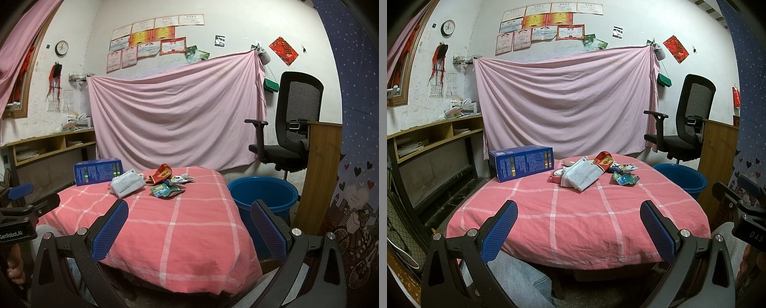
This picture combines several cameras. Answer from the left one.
Let me know whether the spot at pixel <263, 87> is farther from the camera than 50 centimeters. Reply YES or NO. YES
Please tell me the depth of the spot at pixel <106, 130> as seen from the camera. Tell me briefly. 127.1 centimeters from the camera.
Is the spot at pixel <76, 135> nearer to the point the photo was taken from than the spot at pixel <83, 97>? Reply YES or NO. YES
Tell me how far into the scene the wrapper at <166, 191> sits, measured from the camera. Tell me briefly. Looks like 35.3 centimeters.
Of the two, the spot at pixel <227, 202> and the spot at pixel <127, 163>, which is closest to the camera? Tell me briefly. The spot at pixel <227, 202>, it seems.
Estimate the distance between the camera and the spot at pixel <191, 184>. Tell me briefly. It's about 40.6 centimeters away.
How far is the spot at pixel <76, 135> from the wrapper at <166, 191>? Tell me briefly. Just about 130.0 centimeters.
